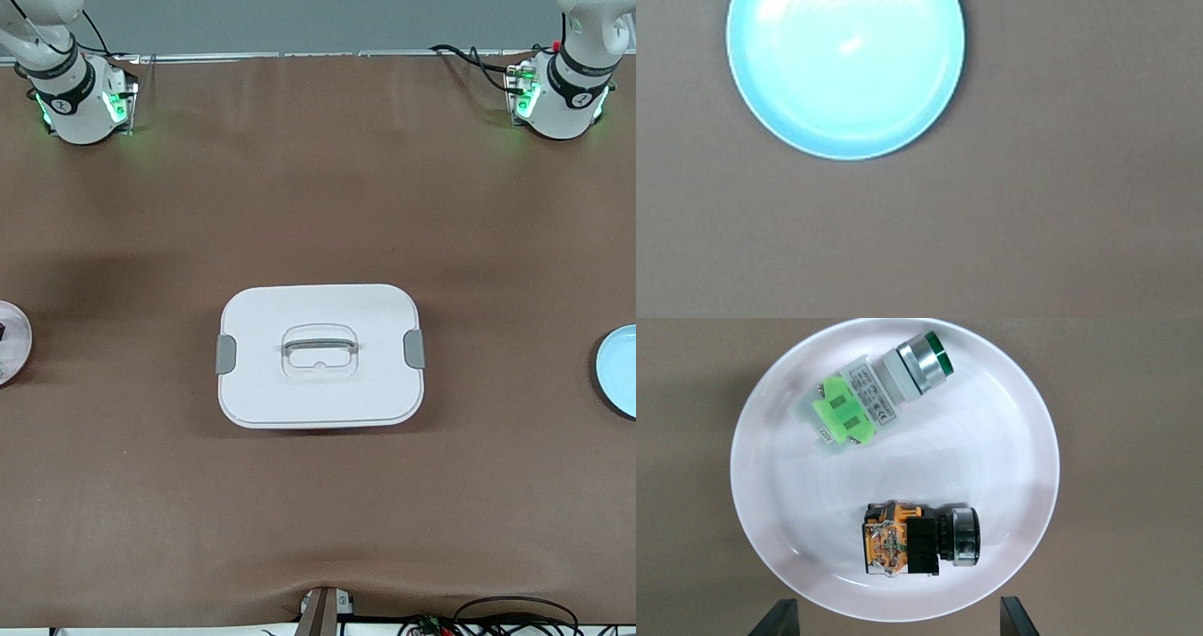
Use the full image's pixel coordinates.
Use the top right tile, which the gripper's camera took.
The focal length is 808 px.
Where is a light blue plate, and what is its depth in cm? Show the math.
Pixel: (849, 38)
Edge pixels: (728, 37), (963, 37)
Apparent size = 963 − 728 = 235 px
Physical size ≈ 18.2 cm
Depth = focal length × physical size / apparent size = 808 × 18.2 / 235 = 62.6 cm
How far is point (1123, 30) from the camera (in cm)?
62.6
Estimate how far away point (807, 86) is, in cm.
63.5
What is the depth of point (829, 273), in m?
0.672
